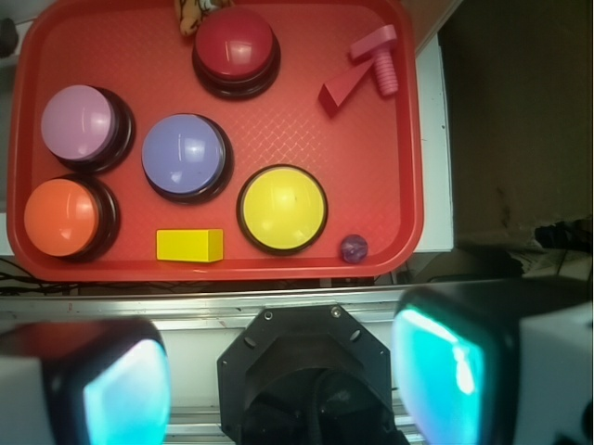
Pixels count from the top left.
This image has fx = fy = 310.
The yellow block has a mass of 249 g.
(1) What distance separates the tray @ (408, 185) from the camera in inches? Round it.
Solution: 12 inches.
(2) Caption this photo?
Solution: Colourful push buttons on a tray
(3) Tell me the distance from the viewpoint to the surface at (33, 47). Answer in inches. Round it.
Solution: 11 inches.
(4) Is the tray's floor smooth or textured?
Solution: Textured
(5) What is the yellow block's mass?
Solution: 249 g
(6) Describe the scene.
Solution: A red tray holds five round push buttons with red, pink, blue, orange and yellow caps. A yellow block, a pink bolt-like toy, a red wedge and a small purple ball lie among them. Gripper parts lit with a bluish glow show at the bottom of the view.
